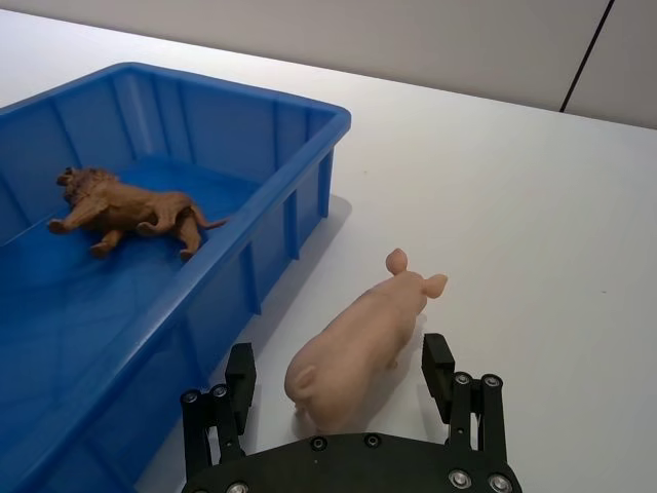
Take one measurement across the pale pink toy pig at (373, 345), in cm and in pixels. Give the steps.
Actual span ~ 3.0 cm
Edge pixels: (340, 314), (393, 363)
Span in pixels = sqrt((393 - 340)**2 + (363 - 314)**2) = 72 px
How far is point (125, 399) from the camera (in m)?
0.129
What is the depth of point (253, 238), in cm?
17.9
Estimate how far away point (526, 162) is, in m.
0.364
